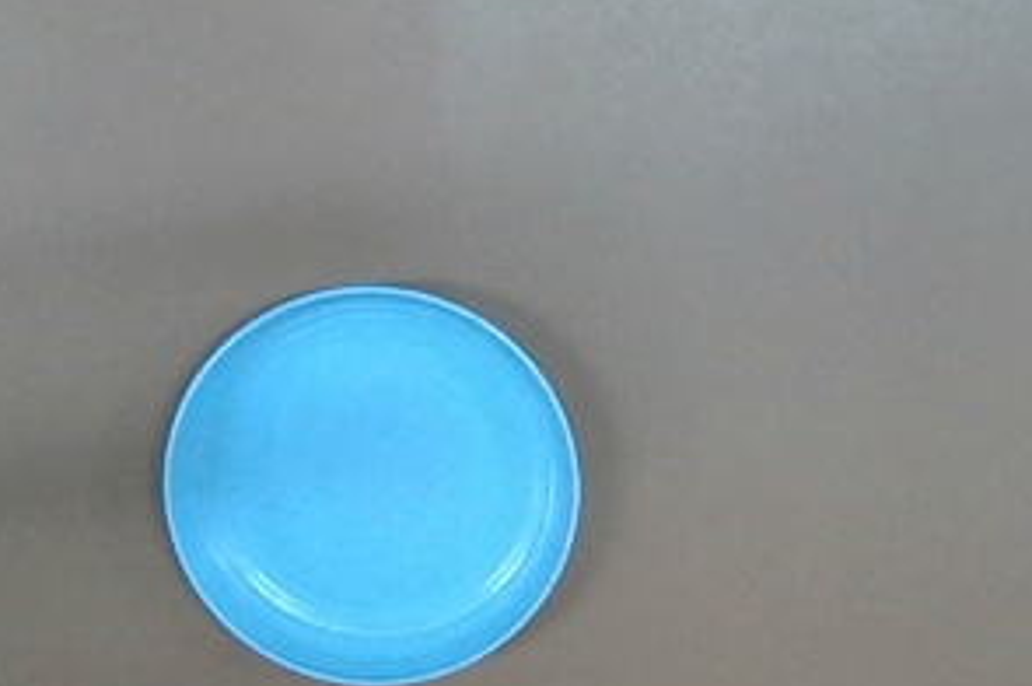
<question>the light-blue plate, width
A rough figure will do.</question>
<answer>Just about 20 centimetres.</answer>
